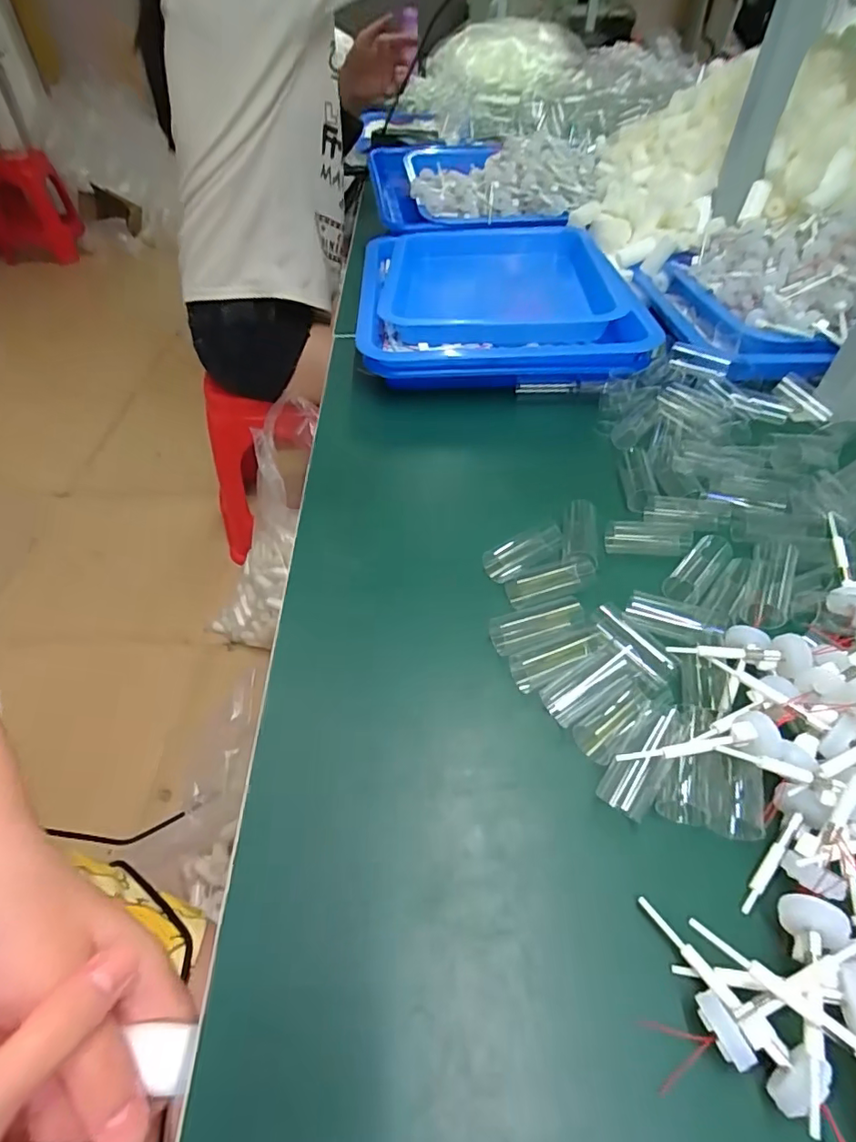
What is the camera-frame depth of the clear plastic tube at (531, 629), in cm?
29.2
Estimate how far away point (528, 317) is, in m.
0.525
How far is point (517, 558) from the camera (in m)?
0.327
